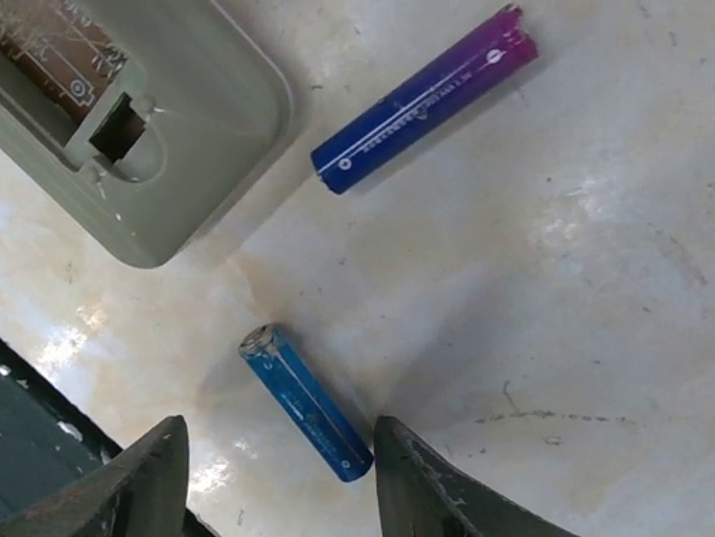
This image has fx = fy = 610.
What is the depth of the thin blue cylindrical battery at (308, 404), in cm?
15.0
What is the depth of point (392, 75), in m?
0.115
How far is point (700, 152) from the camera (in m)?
0.111
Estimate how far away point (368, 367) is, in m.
0.144
